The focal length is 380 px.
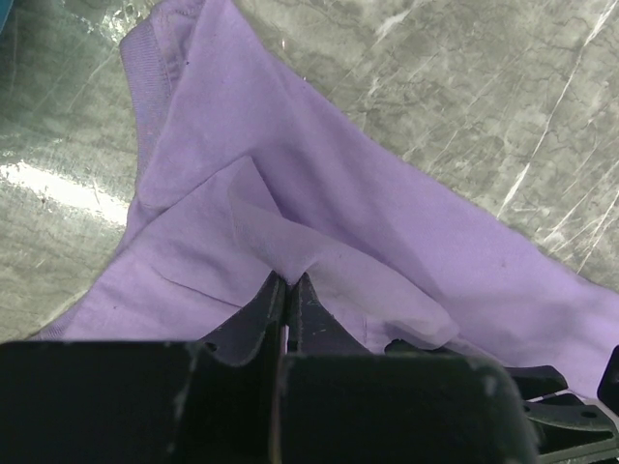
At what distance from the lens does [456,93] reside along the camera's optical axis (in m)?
0.228

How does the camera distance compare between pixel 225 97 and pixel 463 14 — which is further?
pixel 463 14

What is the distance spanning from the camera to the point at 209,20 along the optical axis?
6.76 inches

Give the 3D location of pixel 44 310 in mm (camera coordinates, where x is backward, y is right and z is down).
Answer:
(-212, -150, 43)

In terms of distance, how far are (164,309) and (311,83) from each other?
150 mm

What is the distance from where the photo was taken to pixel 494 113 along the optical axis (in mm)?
240

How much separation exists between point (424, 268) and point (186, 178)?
6.54 inches

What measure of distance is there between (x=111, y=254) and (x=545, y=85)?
0.286 meters

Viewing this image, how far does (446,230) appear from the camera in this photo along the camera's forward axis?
25.7cm

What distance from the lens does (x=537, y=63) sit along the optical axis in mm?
235

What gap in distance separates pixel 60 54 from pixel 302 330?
17.5 cm

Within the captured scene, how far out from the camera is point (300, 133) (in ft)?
0.668

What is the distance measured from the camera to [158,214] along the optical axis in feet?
0.651

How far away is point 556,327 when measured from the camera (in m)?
0.322

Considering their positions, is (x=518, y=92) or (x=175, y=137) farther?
(x=518, y=92)

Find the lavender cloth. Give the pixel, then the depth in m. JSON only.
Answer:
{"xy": [289, 275], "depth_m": 0.138}

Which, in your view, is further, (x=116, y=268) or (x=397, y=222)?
(x=397, y=222)

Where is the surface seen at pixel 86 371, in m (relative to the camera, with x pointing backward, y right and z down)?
(-0.032, -0.019, 0.012)
